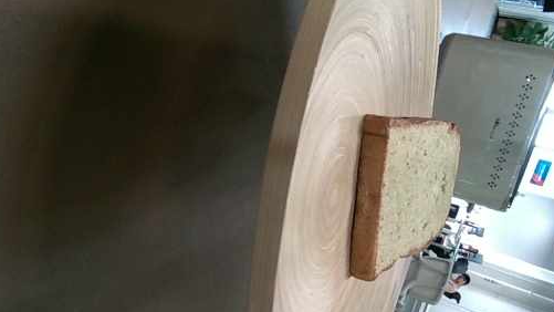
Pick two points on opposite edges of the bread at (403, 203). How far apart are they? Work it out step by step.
Real size ~ 8.6 cm
Endpoints: (398, 258), (413, 117)
Size in the image = sqrt((413 - 398)**2 + (258 - 117)**2) = 142 px
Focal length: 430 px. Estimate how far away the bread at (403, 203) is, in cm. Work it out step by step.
Distance = focal length * real size / size in the image = 430 * 8.6 / 142 = 26.0 cm
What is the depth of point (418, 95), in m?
0.285
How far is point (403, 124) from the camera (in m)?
0.226
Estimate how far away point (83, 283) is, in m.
0.174
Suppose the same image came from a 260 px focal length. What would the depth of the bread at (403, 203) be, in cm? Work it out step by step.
Distance = focal length * real size / size in the image = 260 * 8.6 / 142 = 15.7 cm
